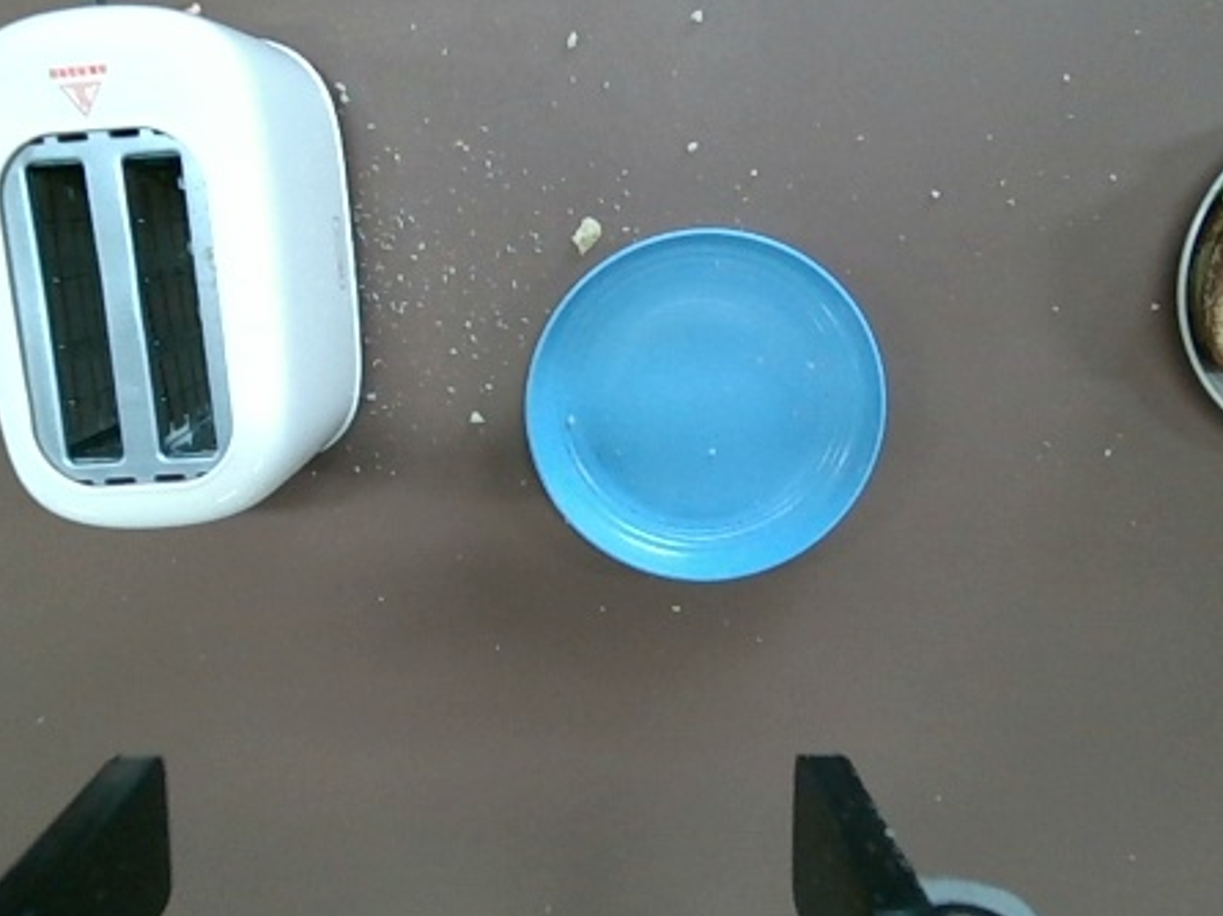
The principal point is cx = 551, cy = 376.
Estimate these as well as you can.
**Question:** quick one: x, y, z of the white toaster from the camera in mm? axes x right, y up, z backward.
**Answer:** (-169, 26, -460)

